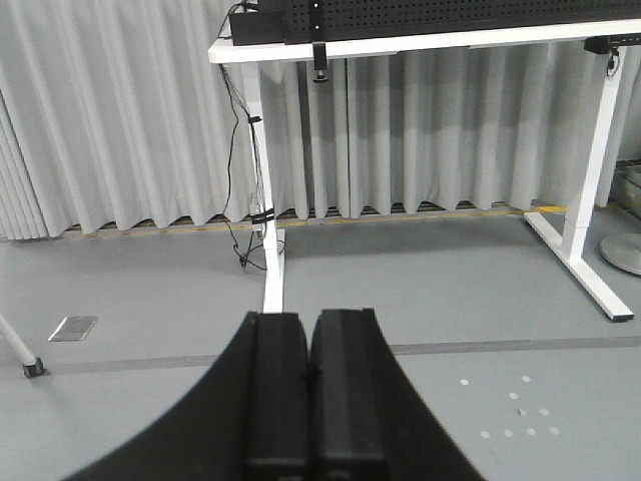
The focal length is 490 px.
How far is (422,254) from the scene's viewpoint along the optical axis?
6.120 feet

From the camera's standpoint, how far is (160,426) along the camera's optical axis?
0.245ft

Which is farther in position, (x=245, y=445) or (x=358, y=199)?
(x=358, y=199)

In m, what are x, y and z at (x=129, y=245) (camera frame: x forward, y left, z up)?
(2.067, 0.744, -0.107)

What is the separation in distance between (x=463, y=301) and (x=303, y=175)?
31.42 inches

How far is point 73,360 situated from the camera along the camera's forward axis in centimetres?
146.7

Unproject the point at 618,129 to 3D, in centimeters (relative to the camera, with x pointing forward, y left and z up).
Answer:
(192.0, -119.7, 34.6)

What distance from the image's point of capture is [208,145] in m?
2.01

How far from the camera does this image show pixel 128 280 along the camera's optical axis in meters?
1.83

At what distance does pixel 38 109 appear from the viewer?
193.5cm

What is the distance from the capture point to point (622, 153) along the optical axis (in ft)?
7.15

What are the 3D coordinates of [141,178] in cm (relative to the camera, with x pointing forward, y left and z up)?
(205.2, 68.9, 16.8)

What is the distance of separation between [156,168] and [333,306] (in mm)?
958

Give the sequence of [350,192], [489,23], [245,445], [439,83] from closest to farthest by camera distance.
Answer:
[245,445] < [489,23] < [439,83] < [350,192]

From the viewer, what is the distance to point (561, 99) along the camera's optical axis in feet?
6.28

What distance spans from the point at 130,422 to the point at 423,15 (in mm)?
1207

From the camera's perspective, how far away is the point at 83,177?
205.3cm

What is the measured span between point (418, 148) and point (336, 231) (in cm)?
47.4

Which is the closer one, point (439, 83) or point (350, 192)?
point (439, 83)

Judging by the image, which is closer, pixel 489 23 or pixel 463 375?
pixel 489 23

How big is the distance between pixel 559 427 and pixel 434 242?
0.87 m

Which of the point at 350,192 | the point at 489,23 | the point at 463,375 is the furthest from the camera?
the point at 350,192

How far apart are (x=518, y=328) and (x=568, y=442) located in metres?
0.39
